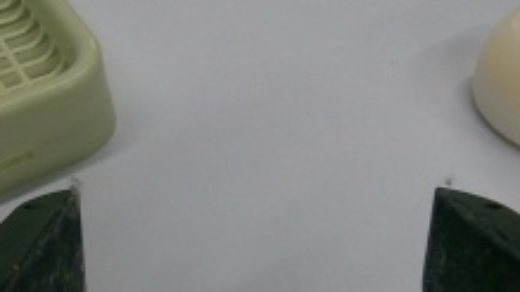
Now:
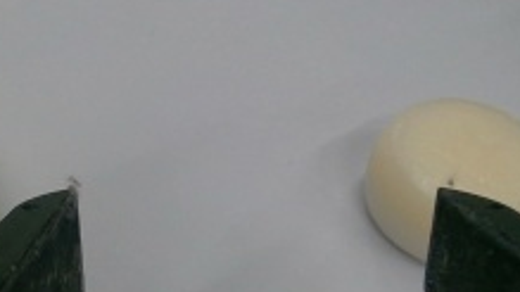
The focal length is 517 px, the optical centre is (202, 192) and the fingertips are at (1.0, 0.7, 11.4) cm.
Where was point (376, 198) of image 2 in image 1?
[487, 94]
